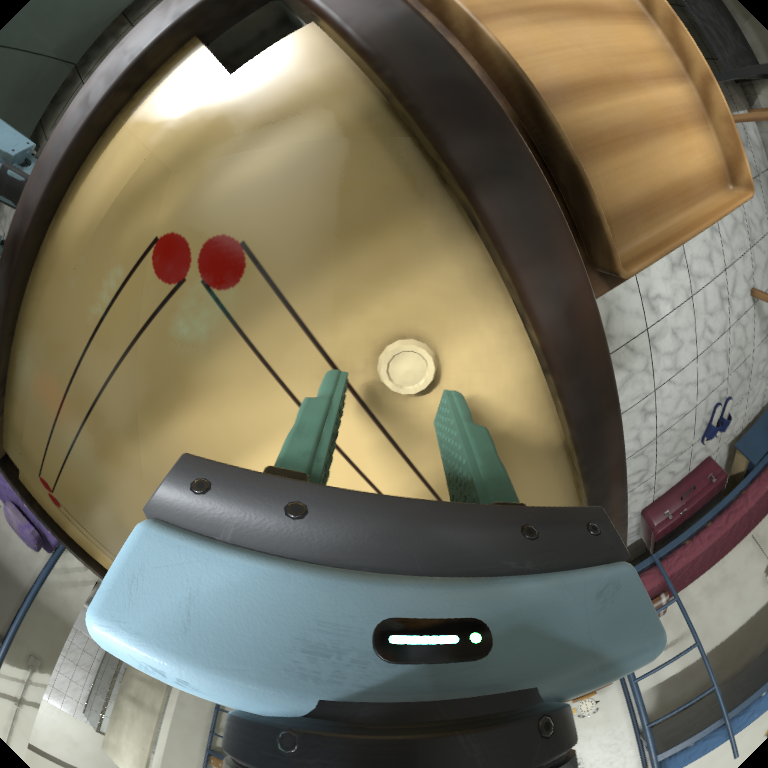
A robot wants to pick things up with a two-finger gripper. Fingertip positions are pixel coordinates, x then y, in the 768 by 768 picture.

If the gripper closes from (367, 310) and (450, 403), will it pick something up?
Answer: Yes

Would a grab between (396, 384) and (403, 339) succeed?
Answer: No

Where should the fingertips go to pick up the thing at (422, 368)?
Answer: [[357, 371], [456, 356]]

